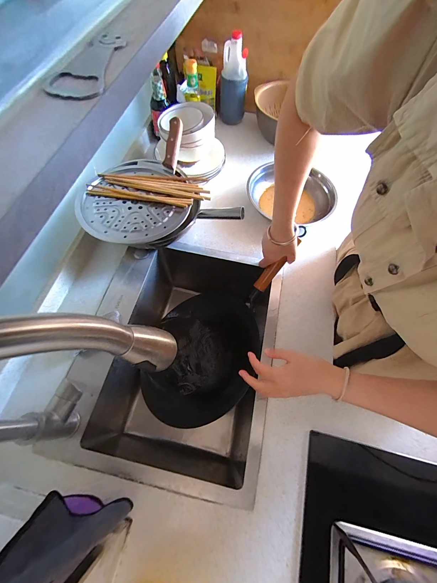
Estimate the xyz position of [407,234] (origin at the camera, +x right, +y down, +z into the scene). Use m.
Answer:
(0.180, -0.054, 0.231)

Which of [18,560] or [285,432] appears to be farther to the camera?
[285,432]

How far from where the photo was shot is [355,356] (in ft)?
1.571

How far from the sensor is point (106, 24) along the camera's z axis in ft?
0.574

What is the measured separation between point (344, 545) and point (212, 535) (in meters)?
0.210

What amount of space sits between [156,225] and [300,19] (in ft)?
2.448

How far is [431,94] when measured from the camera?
0.559 ft

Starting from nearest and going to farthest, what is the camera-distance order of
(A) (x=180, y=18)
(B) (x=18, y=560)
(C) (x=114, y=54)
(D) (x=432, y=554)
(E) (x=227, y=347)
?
(C) (x=114, y=54), (A) (x=180, y=18), (B) (x=18, y=560), (D) (x=432, y=554), (E) (x=227, y=347)

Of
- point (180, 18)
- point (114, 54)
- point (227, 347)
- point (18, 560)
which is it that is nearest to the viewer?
point (114, 54)

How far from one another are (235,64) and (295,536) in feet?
3.650

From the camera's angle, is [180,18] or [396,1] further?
[180,18]

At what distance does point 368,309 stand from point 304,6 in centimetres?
85.3

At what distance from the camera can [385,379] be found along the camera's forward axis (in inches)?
13.25

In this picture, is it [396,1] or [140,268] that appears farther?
[140,268]

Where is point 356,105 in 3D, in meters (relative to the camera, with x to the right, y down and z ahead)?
(0.140, -0.189, 0.248)

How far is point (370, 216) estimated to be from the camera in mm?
272

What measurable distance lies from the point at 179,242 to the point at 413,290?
0.506m

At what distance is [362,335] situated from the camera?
1.433 feet

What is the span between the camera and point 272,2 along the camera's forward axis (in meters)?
0.656

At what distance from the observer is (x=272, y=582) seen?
1.242 ft

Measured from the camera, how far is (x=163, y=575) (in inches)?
14.98

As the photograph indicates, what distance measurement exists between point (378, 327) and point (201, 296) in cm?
43.2

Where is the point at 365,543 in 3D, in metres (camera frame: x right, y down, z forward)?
(0.233, 0.400, 0.386)
